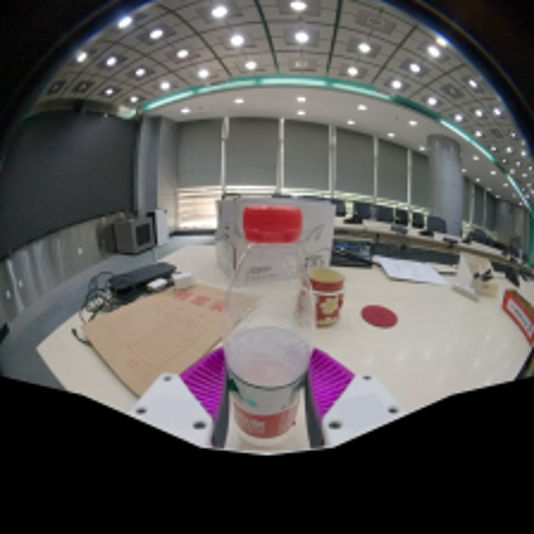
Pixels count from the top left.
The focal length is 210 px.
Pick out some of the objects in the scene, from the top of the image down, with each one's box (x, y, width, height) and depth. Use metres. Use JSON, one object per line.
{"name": "white cardboard box", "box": [215, 198, 121, 79], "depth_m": 0.569}
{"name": "black office chair", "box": [353, 203, 19, 16], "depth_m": 4.819}
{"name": "black office chair", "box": [377, 205, 16, 19], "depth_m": 4.860}
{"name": "black office chair", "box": [396, 207, 12, 19], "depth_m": 4.927}
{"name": "black office chair", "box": [412, 212, 12, 17], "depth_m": 4.977}
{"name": "black office chair", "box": [427, 215, 21, 19], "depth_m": 2.752}
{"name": "black electronic device", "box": [331, 241, 43, 26], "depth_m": 0.737}
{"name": "white paper sheet", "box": [374, 255, 72, 31], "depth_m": 0.657}
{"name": "black electronic device", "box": [110, 262, 66, 31], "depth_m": 0.442}
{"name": "red paper cup", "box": [308, 267, 38, 60], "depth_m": 0.355}
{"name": "white power adapter", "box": [172, 272, 21, 16], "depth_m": 0.492}
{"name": "white power adapter", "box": [148, 279, 19, 14], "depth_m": 0.476}
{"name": "red round coaster", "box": [362, 305, 36, 22], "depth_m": 0.407}

